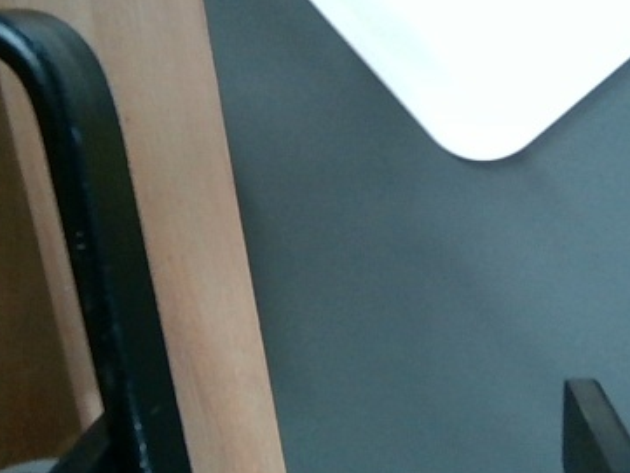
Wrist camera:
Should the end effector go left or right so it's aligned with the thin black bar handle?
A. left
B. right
A
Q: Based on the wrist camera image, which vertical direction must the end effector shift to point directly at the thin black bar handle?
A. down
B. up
B
